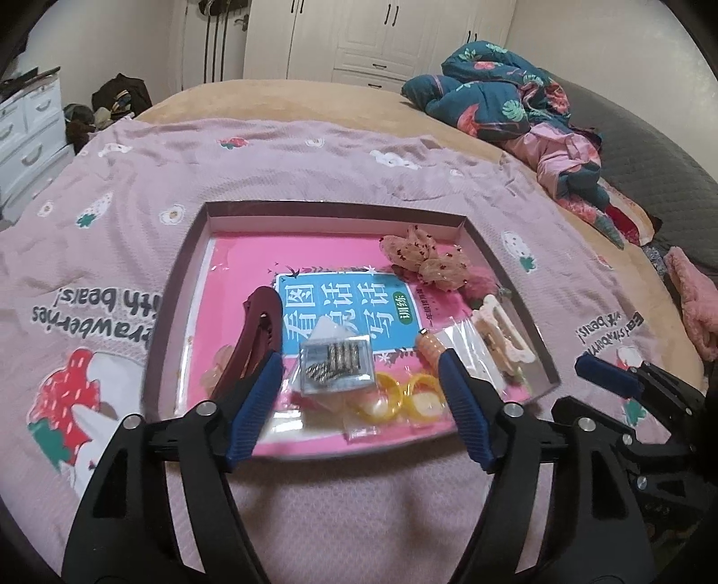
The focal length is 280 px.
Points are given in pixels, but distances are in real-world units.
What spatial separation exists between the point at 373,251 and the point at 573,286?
0.311 meters

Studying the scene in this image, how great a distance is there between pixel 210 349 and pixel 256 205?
0.489 ft

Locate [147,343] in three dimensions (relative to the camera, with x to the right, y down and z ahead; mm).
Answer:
(-167, 45, 168)

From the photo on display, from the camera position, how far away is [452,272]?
22.8 cm

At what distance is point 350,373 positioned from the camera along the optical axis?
15.1 cm

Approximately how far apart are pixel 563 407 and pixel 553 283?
0.897ft

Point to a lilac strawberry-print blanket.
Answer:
(314, 166)

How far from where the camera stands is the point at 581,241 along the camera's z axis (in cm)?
41.9

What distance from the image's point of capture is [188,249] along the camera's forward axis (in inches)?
8.15

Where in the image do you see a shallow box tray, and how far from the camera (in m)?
(215, 212), 0.249 m

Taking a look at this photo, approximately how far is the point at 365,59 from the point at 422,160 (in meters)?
2.197

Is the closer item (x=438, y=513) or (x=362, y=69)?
(x=438, y=513)

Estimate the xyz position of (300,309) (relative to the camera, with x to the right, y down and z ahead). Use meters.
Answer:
(-0.047, 0.019, 0.222)

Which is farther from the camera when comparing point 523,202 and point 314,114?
point 314,114

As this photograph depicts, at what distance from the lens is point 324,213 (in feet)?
0.923

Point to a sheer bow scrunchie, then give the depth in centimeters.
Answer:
[417,256], 25.6 centimeters

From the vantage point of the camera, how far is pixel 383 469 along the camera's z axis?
15.0 cm

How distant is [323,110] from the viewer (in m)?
0.706

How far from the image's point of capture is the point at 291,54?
1.687 metres

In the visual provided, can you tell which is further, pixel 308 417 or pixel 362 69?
pixel 362 69
